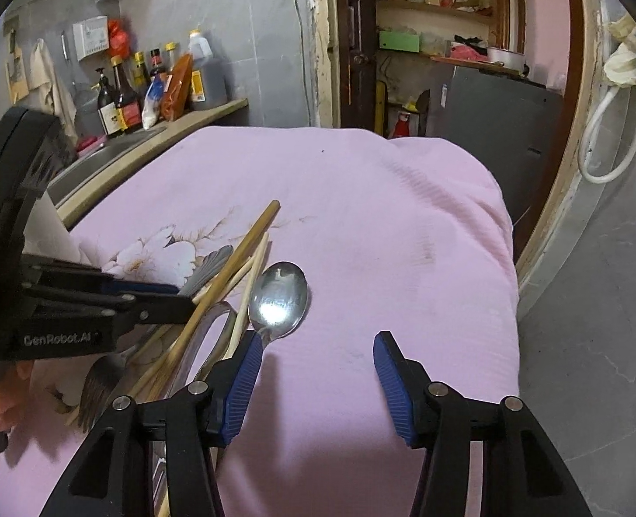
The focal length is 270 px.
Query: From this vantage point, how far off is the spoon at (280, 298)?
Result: About 152mm.
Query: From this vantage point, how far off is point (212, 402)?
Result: About 70mm.
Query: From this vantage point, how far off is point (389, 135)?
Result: About 1511mm.
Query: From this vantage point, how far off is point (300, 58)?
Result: About 543mm.
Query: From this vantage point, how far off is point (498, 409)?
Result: About 62mm.
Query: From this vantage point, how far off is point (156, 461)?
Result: About 88mm.
